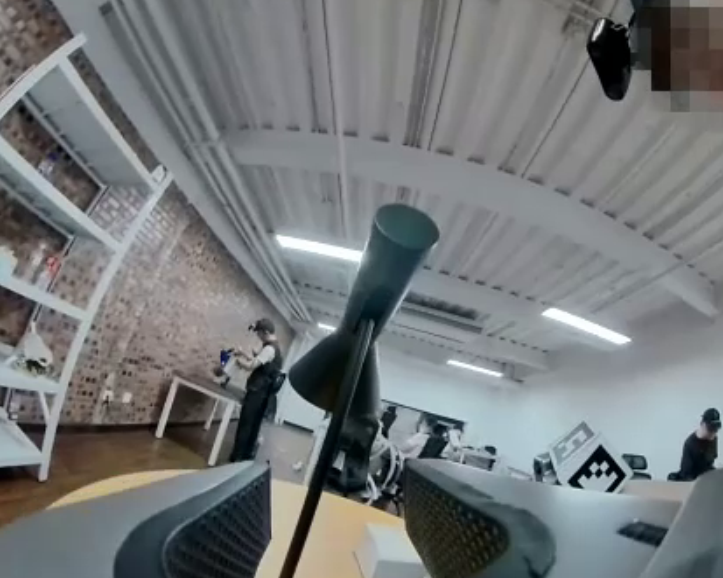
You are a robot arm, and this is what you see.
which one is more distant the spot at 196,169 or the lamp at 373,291 spot at 196,169
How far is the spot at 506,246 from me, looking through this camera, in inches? 102.9
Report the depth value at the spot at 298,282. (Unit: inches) 198.4
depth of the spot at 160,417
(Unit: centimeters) 225.0
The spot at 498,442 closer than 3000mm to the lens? No.
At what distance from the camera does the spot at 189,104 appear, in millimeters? 1593
